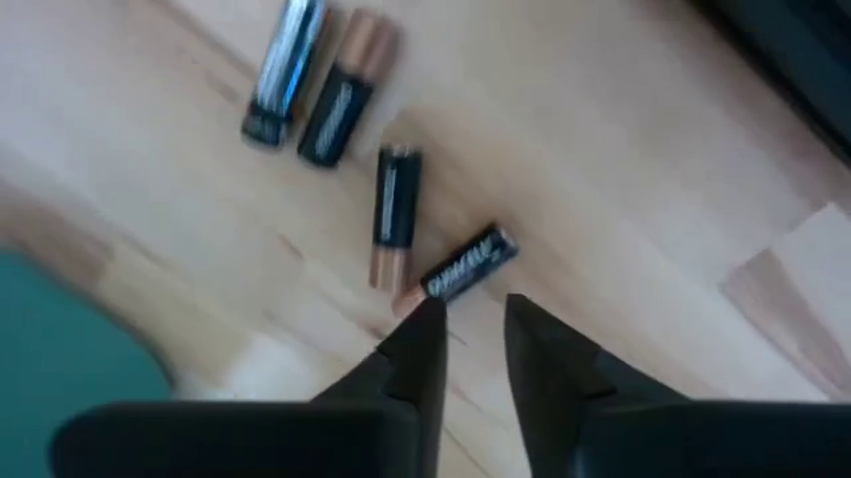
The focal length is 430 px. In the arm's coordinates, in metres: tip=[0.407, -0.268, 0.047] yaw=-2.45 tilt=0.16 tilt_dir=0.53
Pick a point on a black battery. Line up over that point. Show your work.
Black battery: pixel (446, 282)
Where the gripper would land: (478, 268)
Error right in the picture ≈ -0.011 m
Error up in the picture ≈ -0.005 m
Picture right, in the arm's axes = (cos(yaw), sin(yaw)) = (cos(-2.45), sin(-2.45)) = (-0.770, -0.638)
Picture up, in the arm's axes = (-sin(yaw), cos(yaw)) = (0.638, -0.770)
Move = error right · picture right + error up · picture up = -0.011 · (-0.770, -0.638) + (-0.005) · (0.638, -0.770) = (0.005, 0.011) m
Goal = tip + move = (0.407, -0.268) + (0.005, 0.011) = (0.412, -0.257) m
Distance to move = √(0.005² + 0.011²) = 0.012 m
Lined up before moving (within 0.02 m)? 0.012 < 0.02, so yes
